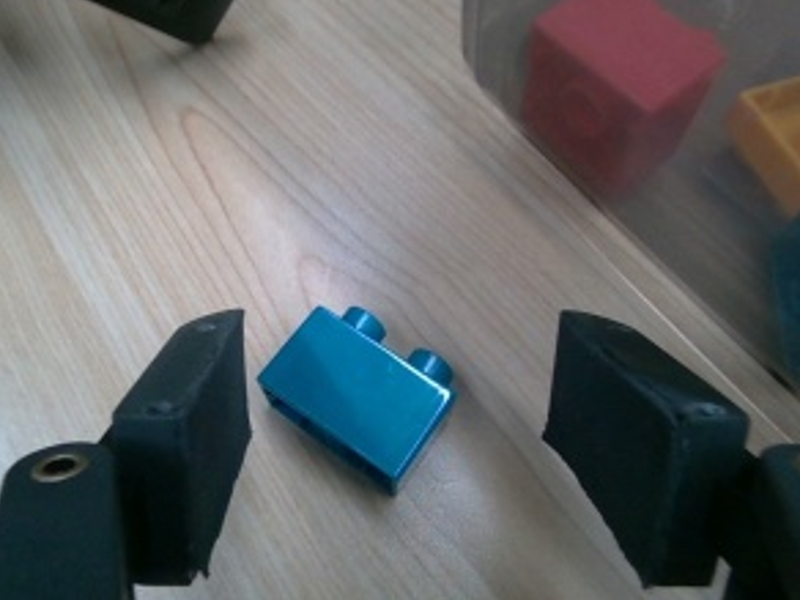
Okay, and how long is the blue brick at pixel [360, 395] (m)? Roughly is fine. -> 0.03 meters.
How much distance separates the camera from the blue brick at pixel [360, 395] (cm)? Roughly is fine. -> 11 centimeters.
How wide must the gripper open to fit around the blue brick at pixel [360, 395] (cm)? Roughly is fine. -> 2 centimeters.
